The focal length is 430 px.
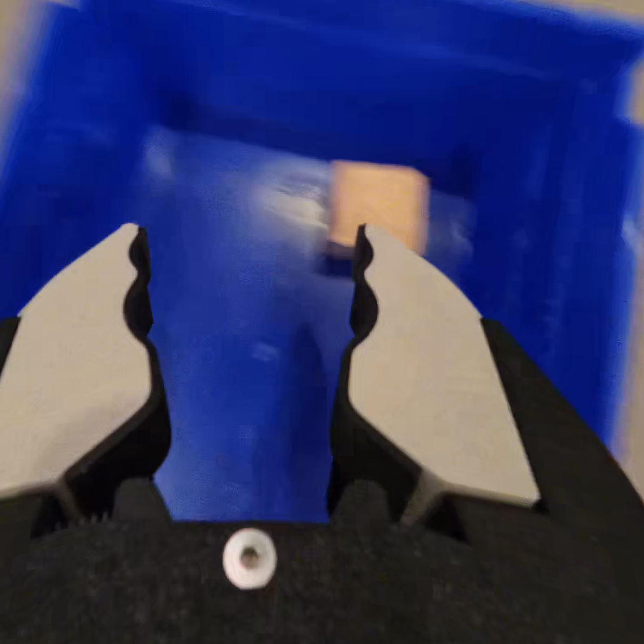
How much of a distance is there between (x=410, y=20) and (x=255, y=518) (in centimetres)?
23.9

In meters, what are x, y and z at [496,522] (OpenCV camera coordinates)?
(0.021, 0.025, 0.065)

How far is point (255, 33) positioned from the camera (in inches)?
6.69

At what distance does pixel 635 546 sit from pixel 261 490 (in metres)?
0.195

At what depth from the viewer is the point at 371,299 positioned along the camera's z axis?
3.94 inches

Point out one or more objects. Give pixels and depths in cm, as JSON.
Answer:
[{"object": "small pale wooden cube", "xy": [378, 210], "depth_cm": 20.3}, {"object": "blue plastic bin", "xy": [326, 34], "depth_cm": 16.6}]

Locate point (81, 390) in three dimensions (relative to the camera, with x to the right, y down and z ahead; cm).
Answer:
(-4.1, 1.1, 7.0)

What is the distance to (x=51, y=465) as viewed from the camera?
61mm

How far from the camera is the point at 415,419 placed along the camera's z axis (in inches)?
2.98

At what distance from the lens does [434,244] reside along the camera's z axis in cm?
24.6

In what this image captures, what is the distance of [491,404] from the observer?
0.080 meters

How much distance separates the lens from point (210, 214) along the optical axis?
23.2 cm

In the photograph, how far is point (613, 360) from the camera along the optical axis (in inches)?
5.92
